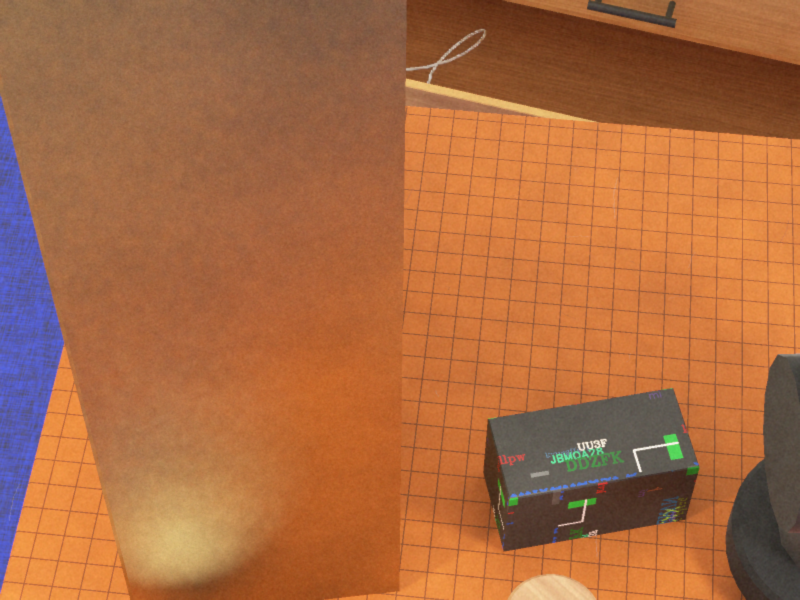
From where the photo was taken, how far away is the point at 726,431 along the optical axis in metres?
1.313

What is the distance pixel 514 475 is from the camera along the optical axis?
1.207m

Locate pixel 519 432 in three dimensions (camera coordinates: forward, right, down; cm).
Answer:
(122.6, 7.9, 8.8)

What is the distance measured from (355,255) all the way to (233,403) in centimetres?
14.4

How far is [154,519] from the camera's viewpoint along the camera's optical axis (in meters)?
1.118

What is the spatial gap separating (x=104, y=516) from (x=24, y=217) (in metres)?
1.242

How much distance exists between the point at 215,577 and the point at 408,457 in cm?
17.9

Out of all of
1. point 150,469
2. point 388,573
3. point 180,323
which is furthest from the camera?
point 388,573

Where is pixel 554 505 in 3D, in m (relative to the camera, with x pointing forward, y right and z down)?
(1.216, 0.101, 0.135)

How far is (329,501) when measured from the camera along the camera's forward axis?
1127 millimetres

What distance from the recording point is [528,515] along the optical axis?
1220 mm

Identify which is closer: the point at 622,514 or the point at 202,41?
the point at 202,41

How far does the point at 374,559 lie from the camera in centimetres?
119.8

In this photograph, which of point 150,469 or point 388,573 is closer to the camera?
point 150,469

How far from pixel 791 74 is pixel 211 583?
1311 millimetres

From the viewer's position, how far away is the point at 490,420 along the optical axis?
123.1cm

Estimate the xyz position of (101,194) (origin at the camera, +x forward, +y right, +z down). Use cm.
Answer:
(86.1, -13.9, -4.9)

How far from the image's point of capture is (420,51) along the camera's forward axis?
7.498 feet

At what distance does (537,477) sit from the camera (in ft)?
3.959

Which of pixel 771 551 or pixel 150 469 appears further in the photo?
pixel 771 551

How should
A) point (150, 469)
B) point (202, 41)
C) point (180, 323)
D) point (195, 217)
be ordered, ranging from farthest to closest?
1. point (150, 469)
2. point (180, 323)
3. point (195, 217)
4. point (202, 41)

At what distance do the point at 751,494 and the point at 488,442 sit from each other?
0.180 m

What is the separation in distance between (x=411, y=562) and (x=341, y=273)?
0.371 m
